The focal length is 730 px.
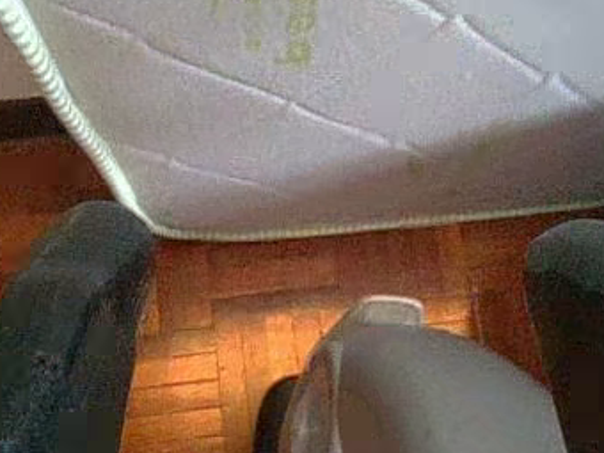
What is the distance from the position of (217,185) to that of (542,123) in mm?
222

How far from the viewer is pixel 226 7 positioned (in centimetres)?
29.7

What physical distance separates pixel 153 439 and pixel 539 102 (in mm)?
431

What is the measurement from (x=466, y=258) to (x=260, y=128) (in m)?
0.324

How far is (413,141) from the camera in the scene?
1.505ft

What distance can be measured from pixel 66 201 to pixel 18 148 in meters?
0.072

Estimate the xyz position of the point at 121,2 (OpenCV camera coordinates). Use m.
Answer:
(-0.073, -0.091, 0.288)

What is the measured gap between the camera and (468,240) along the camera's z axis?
2.224ft

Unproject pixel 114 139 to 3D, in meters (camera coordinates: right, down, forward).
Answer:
(-0.109, -0.051, 0.417)

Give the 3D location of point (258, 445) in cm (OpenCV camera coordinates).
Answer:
(-3.8, 18.8, 62.3)

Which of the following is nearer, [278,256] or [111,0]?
[111,0]

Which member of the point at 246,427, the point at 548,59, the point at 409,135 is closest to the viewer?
the point at 548,59

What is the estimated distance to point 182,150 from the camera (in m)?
0.441

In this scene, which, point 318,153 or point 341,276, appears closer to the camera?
point 318,153

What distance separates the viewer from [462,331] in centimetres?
66.0

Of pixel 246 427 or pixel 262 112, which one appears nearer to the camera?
pixel 262 112

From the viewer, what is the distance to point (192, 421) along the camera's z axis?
63.7cm

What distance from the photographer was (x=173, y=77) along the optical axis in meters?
0.349

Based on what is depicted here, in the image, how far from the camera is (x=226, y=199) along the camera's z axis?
0.552m

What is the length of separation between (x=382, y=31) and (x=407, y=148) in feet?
0.492

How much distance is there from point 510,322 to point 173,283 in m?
0.310

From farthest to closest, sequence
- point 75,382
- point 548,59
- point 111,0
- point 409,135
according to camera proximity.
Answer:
point 409,135 → point 548,59 → point 111,0 → point 75,382

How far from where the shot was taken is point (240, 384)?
2.117ft
